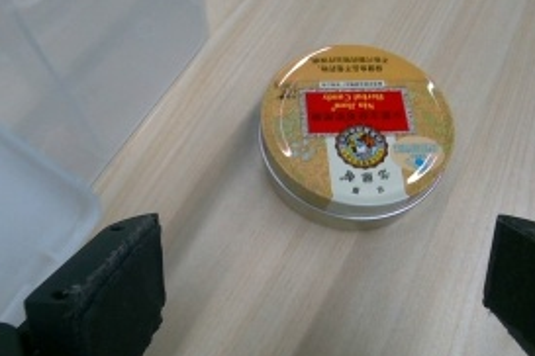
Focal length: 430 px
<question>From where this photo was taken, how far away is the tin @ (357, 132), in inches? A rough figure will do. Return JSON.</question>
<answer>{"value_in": 6}</answer>
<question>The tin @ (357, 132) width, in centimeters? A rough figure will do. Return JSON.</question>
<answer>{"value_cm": 7}</answer>
